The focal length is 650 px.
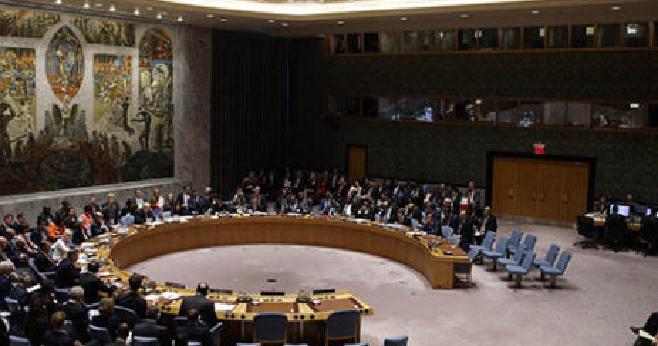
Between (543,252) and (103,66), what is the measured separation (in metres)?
12.8

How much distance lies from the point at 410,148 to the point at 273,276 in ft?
31.7

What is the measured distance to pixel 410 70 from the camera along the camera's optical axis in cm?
2159

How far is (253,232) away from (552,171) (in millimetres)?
9235

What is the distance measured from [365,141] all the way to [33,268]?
13.7 m

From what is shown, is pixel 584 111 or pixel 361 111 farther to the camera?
pixel 361 111

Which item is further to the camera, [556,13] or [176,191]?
[176,191]

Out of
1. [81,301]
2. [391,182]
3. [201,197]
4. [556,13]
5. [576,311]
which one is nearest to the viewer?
[81,301]

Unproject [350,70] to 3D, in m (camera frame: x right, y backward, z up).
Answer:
(0.75, -22.97, 3.60)

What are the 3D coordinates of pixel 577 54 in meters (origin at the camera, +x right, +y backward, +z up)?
(7.15, -18.58, 3.39)

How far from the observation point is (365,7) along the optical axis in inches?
673

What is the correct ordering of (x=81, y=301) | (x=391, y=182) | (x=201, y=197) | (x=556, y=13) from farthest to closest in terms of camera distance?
(x=391, y=182), (x=201, y=197), (x=556, y=13), (x=81, y=301)

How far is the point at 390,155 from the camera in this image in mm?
22362

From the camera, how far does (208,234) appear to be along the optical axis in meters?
16.0

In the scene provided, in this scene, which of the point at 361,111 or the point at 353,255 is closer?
the point at 353,255

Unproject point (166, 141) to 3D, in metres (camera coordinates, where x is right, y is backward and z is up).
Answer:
(-5.02, -20.35, 0.97)

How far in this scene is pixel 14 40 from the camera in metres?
16.0

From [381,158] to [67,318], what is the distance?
1527 centimetres

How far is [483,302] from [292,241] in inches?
237

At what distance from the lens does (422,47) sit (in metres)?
21.3

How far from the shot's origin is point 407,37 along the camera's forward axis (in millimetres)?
21607

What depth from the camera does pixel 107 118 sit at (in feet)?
60.8

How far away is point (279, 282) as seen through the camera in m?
13.2
